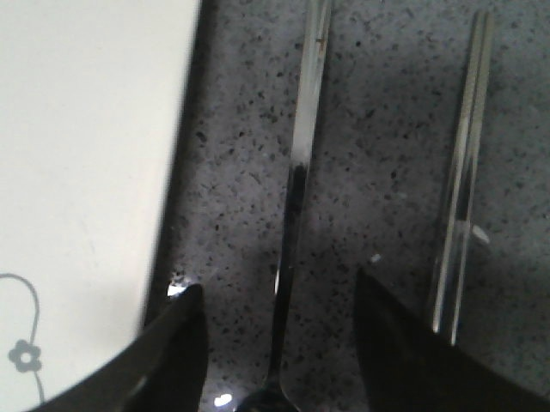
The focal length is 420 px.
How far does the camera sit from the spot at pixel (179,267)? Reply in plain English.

Roughly 0.152 m from the viewpoint.

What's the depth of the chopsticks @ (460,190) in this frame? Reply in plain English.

Estimated at 0.151 m.

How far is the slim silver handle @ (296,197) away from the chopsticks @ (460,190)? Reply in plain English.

Estimated: 0.058 m.

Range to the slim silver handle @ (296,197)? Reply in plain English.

0.152 m from the camera.

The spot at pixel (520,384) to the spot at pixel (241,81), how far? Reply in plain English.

Roughly 0.145 m.

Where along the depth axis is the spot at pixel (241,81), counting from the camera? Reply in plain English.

I'd estimate 0.154 m.

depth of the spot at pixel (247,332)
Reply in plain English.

About 0.151 m from the camera.

